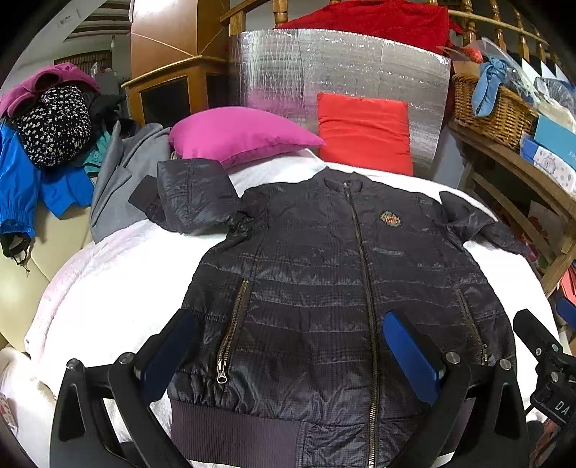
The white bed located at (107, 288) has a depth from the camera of 31.0 cm.
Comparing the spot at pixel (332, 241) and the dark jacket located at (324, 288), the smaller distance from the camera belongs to the dark jacket located at (324, 288).
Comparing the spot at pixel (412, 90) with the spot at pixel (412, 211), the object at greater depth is the spot at pixel (412, 90).
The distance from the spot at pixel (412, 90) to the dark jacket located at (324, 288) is 97.0 cm.
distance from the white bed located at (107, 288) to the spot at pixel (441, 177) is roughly 139.4 cm
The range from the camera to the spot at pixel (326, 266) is 32.8 cm.
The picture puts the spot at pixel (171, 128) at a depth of 59.5 cm.
